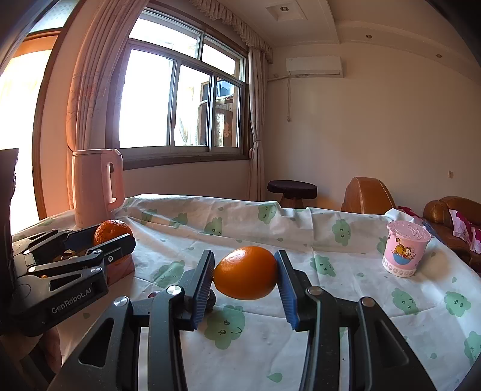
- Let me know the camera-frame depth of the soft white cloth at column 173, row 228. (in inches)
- Depth: 15.8 inches.
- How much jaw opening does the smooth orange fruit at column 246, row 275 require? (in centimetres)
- Approximately 3.8 centimetres.
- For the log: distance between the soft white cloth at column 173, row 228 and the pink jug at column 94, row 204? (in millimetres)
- Estimated: 254 millimetres.
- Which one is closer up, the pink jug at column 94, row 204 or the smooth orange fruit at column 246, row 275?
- The closer one is the smooth orange fruit.
